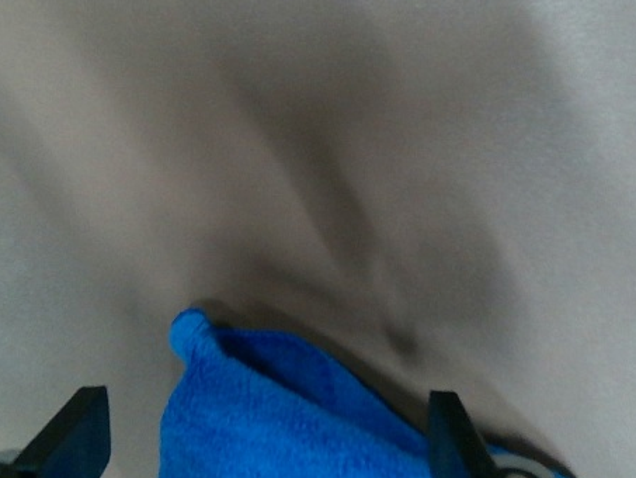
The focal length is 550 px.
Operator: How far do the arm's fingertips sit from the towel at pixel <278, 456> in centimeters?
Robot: 1.5 centimetres
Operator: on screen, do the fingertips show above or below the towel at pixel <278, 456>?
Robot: above
